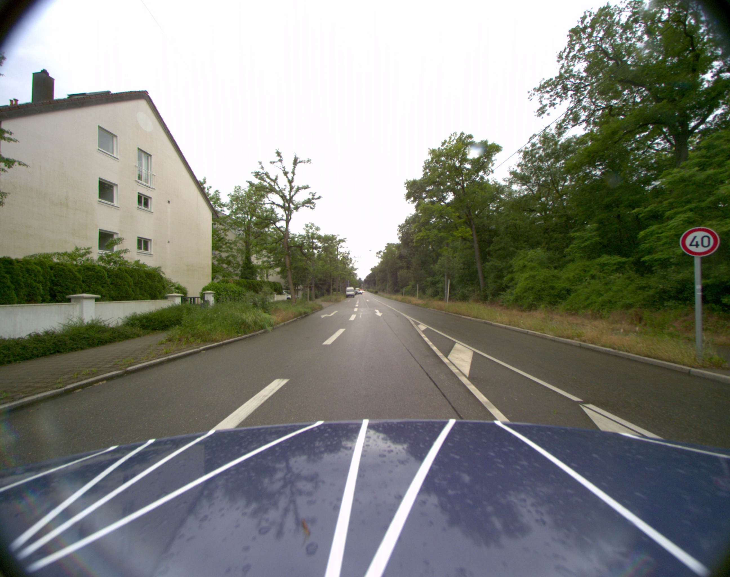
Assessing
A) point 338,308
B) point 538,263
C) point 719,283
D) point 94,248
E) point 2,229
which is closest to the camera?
point 719,283

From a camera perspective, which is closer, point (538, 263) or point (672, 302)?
point (672, 302)

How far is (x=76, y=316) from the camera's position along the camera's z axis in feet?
25.2

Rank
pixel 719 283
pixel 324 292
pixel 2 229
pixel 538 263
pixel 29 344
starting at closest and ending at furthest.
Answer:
pixel 29 344, pixel 719 283, pixel 2 229, pixel 538 263, pixel 324 292

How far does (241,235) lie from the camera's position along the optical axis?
1215 inches

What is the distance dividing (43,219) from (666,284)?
26225mm

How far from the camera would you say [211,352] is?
716cm

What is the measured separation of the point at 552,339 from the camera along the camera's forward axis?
8.34m

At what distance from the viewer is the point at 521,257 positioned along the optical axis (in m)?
20.5

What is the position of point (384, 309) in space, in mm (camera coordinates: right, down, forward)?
(1463, 1473, 21050)

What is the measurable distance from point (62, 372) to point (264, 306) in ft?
25.7

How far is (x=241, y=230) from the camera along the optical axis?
3031 cm

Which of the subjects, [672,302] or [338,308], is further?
[338,308]

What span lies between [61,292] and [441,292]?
40.3m

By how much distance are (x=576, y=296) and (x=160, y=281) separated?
71.6 feet

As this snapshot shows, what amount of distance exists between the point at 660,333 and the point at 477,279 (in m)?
20.9

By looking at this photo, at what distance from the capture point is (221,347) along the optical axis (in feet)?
24.8

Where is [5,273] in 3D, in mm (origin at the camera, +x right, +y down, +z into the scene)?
(-9105, -436, 6466)

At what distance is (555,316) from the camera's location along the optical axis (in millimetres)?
13944

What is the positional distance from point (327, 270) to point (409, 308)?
21.4 metres

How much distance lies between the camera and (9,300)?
6.35m

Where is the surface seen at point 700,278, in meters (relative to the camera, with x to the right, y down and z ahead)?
(11.92, -0.47, 9.15)

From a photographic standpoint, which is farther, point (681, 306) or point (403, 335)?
point (681, 306)
